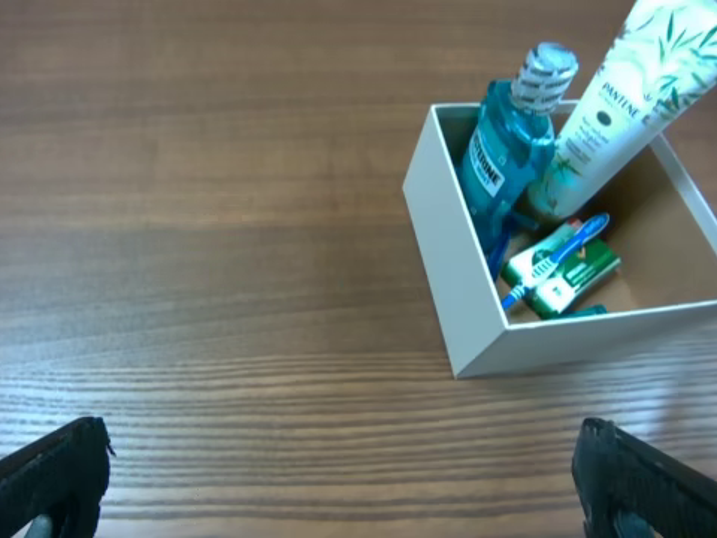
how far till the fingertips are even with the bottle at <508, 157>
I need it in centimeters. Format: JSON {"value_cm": 26.0}
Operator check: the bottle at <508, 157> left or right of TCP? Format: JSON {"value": "right"}
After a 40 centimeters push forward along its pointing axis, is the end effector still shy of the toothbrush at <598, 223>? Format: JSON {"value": false}
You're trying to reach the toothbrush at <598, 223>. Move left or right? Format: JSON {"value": "right"}
